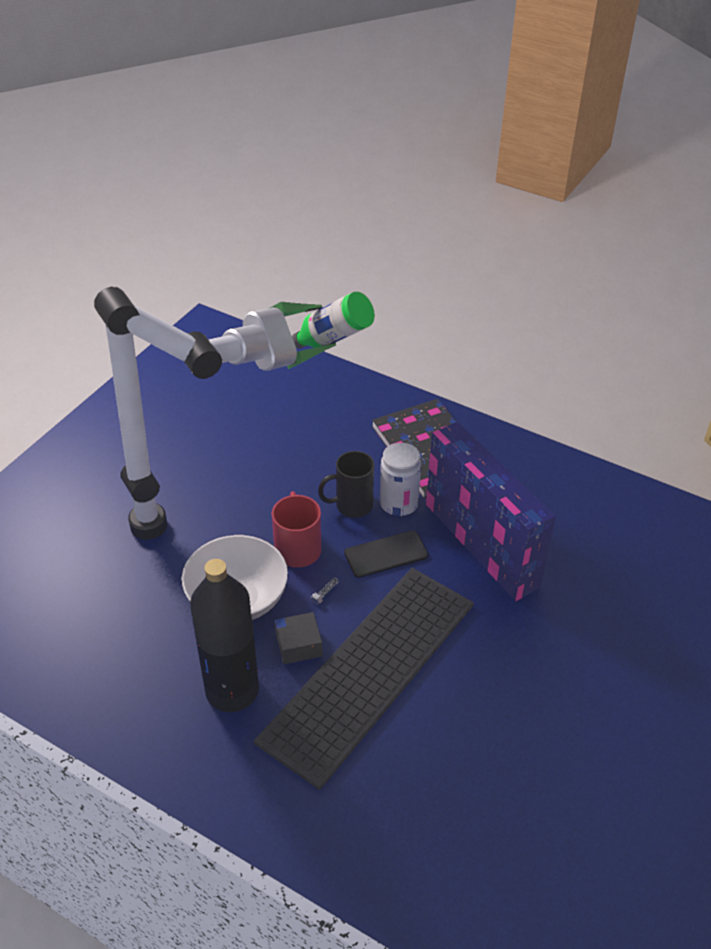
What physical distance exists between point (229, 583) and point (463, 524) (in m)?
0.547

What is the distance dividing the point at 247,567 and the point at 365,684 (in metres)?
0.322

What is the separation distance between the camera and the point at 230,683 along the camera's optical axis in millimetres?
1609

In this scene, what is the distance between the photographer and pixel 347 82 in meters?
4.603

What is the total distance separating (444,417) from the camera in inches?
84.03

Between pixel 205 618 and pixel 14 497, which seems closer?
pixel 205 618

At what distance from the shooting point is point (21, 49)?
443.2 cm

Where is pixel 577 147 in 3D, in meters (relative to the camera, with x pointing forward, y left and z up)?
(3.809, -0.810, 1.192)

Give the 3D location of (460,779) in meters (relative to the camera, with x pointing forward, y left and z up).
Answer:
(1.588, -0.160, -0.465)

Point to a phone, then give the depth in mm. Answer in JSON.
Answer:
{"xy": [385, 553], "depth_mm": 1891}

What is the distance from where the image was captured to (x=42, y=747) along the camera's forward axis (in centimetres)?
145.8

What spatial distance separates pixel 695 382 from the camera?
3.198 metres

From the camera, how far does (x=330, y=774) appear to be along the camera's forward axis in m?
1.579

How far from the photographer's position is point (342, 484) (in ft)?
6.269

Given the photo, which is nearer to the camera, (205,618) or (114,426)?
(205,618)

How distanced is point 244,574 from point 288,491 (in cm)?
22.0

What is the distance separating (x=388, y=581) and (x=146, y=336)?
60.8 centimetres

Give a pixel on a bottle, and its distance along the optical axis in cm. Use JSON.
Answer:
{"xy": [336, 321], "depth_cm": 179.9}

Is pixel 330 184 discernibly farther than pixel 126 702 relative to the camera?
Yes
